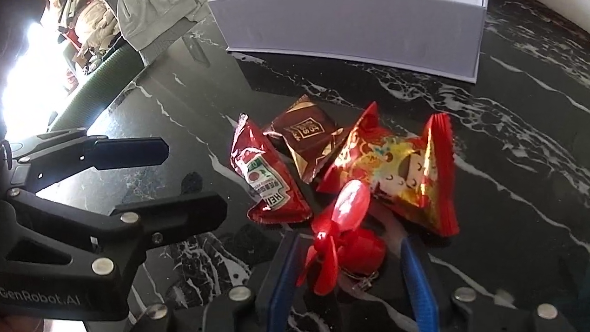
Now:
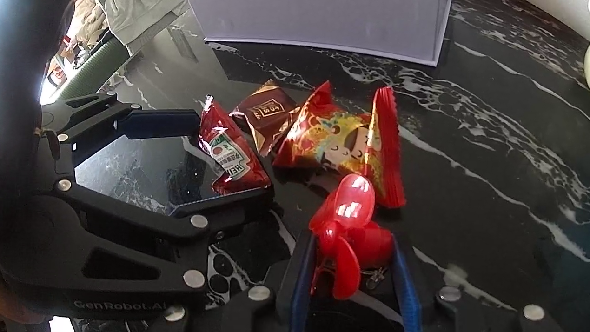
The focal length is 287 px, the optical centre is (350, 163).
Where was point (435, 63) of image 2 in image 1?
[474, 80]
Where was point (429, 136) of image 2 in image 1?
[474, 158]
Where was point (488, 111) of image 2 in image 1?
[529, 131]
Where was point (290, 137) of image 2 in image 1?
[338, 164]
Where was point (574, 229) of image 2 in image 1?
out of view
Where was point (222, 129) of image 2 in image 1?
[259, 152]
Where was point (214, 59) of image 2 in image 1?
[235, 69]
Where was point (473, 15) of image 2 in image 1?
[505, 26]
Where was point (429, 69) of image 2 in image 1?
[469, 86]
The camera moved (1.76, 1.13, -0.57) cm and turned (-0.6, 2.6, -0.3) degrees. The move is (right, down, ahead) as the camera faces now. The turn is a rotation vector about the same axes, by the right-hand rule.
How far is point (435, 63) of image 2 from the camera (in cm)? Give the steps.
In image 1: (474, 80)
Lens distortion: too large to triangulate
Estimated depth: about 18.5 cm
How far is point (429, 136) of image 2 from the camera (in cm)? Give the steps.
In image 1: (474, 158)
Lens distortion: too large to triangulate
Estimated depth: about 15.8 cm
